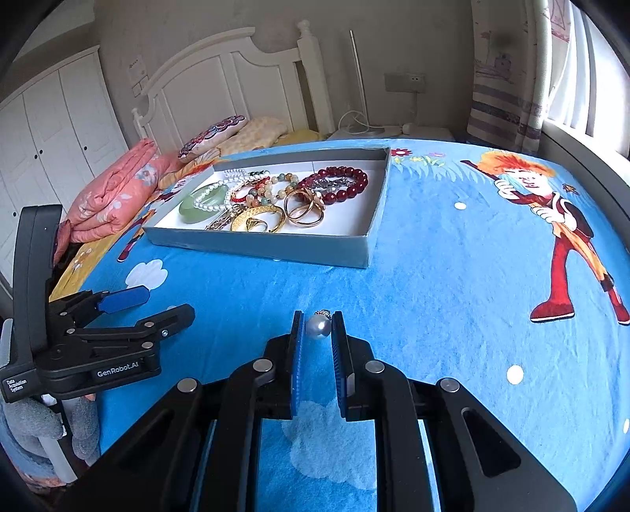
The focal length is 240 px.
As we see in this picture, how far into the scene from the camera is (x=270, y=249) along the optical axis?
19.7 centimetres

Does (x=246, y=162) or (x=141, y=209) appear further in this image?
(x=141, y=209)

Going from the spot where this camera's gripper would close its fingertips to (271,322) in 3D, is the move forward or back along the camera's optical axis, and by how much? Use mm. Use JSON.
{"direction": "forward", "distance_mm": 35}

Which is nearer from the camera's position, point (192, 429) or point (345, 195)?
point (192, 429)

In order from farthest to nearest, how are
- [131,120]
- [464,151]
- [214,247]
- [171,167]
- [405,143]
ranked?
[131,120]
[171,167]
[405,143]
[464,151]
[214,247]

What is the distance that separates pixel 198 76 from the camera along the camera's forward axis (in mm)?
951

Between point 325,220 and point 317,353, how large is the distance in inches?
5.15

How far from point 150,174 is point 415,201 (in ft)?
4.124

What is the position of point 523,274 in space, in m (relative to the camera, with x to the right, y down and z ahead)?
(0.163, 0.011, 0.140)

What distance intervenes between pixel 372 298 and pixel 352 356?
80 millimetres

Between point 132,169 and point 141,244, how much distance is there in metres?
0.954

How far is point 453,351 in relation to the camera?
0.121 meters

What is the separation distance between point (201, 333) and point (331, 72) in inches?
44.58

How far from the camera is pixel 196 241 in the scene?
0.753ft

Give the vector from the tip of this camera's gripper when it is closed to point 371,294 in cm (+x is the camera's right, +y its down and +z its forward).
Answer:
(3.7, -1.3, 3.5)

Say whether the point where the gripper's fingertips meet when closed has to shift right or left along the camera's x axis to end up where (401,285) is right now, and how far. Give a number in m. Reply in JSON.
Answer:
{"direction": "right", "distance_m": 0.058}

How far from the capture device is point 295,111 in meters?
1.003

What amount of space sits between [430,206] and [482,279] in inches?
3.90

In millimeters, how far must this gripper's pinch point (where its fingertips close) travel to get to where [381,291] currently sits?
58

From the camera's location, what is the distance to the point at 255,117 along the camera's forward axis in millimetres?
1081

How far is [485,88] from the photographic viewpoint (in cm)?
46.1

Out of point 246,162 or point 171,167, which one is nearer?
point 246,162

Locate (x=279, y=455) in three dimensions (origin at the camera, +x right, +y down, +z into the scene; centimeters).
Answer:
(-2.0, 10.5, 9.9)

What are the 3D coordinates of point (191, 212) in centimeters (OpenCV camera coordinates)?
(-16.0, -6.2, 27.7)

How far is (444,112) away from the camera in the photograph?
0.797 meters

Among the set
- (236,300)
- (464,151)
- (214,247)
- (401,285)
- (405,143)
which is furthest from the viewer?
(405,143)

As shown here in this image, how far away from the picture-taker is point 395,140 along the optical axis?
36.2 cm
